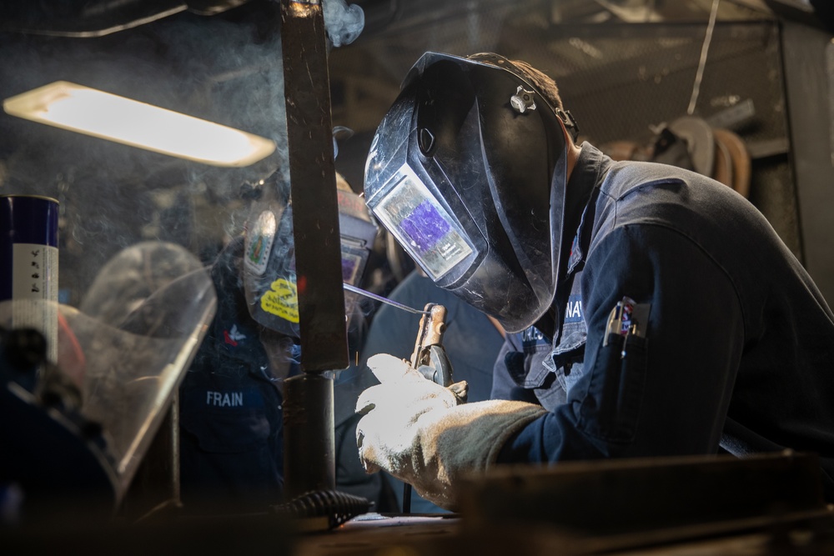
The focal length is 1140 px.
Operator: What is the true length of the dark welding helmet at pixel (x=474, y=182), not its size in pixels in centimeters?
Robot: 29.9
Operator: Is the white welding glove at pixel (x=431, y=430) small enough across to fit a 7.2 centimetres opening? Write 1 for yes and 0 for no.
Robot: 0
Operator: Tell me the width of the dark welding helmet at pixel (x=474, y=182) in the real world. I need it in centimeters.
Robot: 20.7
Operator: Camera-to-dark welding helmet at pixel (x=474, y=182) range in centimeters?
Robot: 116.7
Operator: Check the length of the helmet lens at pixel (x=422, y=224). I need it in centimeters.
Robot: 11.3
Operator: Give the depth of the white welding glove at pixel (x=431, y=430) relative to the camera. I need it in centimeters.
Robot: 106.8
